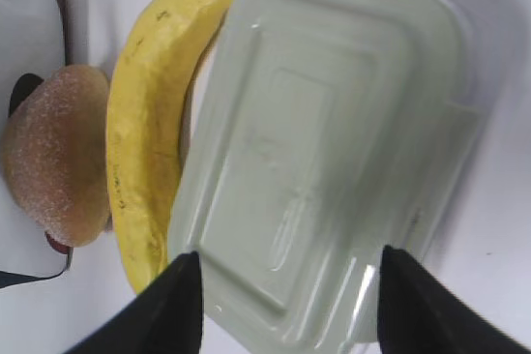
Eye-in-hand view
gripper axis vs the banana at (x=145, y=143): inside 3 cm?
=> No.
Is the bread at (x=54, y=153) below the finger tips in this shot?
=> No.
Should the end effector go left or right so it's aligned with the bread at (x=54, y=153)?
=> Left.
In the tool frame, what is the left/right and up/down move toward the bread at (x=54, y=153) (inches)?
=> 5.3 in left, then 1.1 in down.
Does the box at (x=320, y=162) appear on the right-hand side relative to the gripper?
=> Yes.
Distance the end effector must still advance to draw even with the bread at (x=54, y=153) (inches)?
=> 6.6 in.
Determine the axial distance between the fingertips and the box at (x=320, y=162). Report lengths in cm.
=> 5.2 cm.
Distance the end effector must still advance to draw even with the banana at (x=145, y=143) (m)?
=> 0.157 m.
